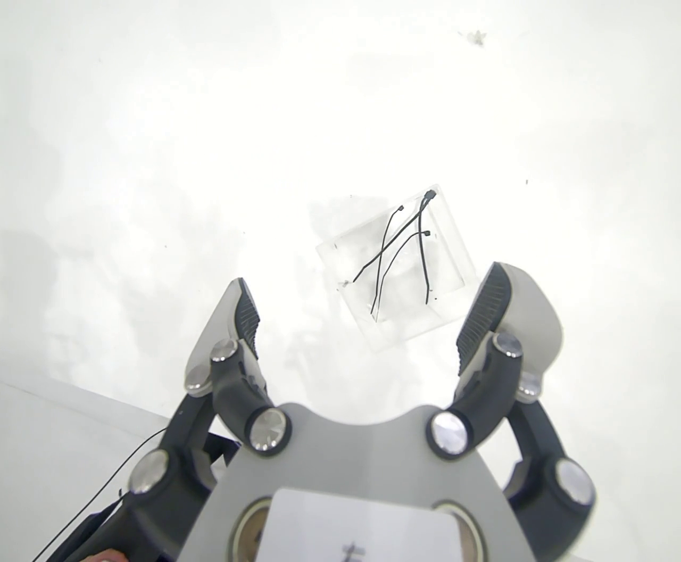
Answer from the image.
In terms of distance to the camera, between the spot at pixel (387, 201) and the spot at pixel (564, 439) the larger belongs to the spot at pixel (564, 439).
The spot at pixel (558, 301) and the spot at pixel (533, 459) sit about 17.6 centimetres from each other.
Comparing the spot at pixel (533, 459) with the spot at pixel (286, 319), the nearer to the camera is the spot at pixel (533, 459).
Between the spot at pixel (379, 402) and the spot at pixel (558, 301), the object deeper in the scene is the spot at pixel (379, 402).
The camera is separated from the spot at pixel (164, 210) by 21.4 centimetres.
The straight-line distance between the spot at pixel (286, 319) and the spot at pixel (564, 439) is 28.6 centimetres.
